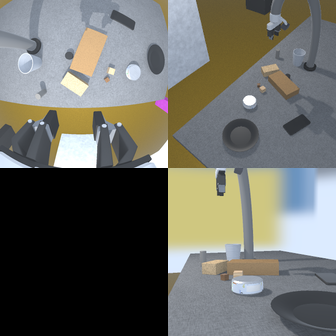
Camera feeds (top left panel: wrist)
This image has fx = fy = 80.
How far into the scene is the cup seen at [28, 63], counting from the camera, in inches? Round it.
About 13 inches.
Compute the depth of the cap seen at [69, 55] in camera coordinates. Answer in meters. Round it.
0.35 meters, roughly.
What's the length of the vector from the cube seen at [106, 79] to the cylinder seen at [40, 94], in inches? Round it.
13 inches
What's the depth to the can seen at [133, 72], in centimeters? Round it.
Depth: 37 centimeters.
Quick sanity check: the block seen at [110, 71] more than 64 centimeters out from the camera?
no
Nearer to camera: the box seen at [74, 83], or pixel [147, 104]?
The box seen at [74, 83], by the look of it.
